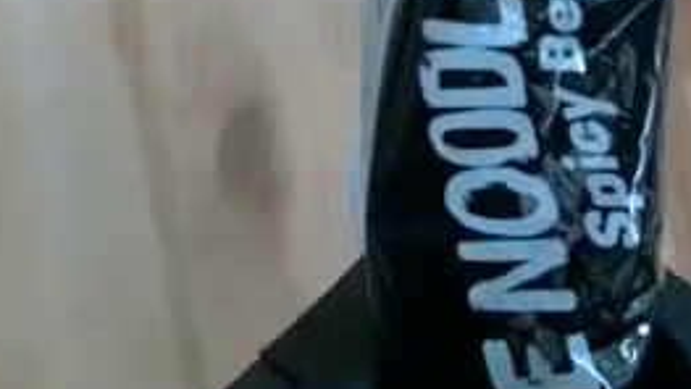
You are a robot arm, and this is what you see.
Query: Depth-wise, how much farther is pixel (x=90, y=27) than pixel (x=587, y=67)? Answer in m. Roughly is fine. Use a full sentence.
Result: Relative to the camera, pixel (x=90, y=27) is deeper than pixel (x=587, y=67) by 0.20 m.
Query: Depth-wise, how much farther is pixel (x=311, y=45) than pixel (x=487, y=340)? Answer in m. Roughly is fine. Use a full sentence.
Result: Relative to the camera, pixel (x=311, y=45) is deeper than pixel (x=487, y=340) by 0.18 m.
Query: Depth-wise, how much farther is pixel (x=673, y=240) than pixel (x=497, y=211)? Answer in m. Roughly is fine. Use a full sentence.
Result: Relative to the camera, pixel (x=673, y=240) is deeper than pixel (x=497, y=211) by 0.15 m.
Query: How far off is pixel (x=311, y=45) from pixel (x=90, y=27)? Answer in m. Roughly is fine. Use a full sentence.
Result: A string stretched from pixel (x=90, y=27) to pixel (x=311, y=45) would measure 0.07 m.
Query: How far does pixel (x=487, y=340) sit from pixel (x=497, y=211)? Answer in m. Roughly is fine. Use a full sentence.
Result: Pixel (x=497, y=211) and pixel (x=487, y=340) are 0.01 m apart.
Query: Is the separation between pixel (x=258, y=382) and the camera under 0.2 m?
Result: Yes.
